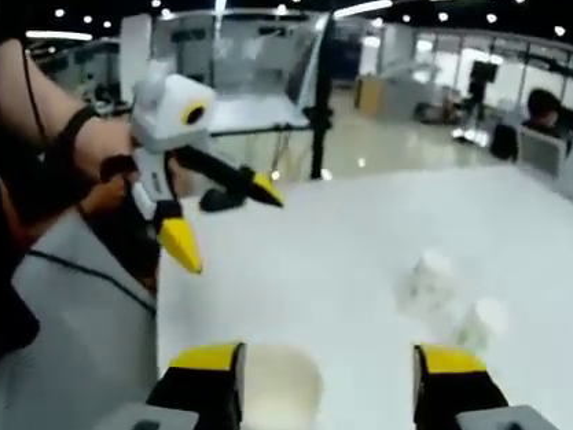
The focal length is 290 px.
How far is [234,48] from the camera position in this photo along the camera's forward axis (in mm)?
5116

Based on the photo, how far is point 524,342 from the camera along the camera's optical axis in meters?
0.270

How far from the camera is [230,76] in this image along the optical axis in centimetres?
535.8

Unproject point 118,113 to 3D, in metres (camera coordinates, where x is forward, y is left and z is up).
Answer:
(1.626, 1.135, 0.662)

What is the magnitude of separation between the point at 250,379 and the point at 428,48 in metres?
5.973

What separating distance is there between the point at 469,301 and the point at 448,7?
5932mm

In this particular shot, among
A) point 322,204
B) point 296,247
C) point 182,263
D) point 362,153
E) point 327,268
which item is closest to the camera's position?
point 182,263

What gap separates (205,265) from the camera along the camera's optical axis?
17.24 inches

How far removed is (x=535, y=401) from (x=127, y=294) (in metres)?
0.528

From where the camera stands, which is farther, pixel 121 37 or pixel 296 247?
pixel 121 37

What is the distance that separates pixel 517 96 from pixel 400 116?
2.322 metres

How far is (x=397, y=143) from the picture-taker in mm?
3852

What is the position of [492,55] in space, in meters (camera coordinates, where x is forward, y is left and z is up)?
(3.781, -3.672, 3.013)

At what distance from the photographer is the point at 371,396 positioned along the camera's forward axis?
0.250 meters

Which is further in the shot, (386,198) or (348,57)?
(348,57)

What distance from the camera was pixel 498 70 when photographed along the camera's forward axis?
3174mm

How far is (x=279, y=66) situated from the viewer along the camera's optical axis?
5463 millimetres

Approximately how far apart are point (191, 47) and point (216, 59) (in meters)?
0.589

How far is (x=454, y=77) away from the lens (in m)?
4.370

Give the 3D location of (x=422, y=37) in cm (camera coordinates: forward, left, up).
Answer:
(438.2, -247.3, 343.6)

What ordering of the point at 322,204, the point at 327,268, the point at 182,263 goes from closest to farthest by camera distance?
1. the point at 182,263
2. the point at 327,268
3. the point at 322,204

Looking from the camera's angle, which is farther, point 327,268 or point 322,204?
point 322,204

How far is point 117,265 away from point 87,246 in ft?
0.200
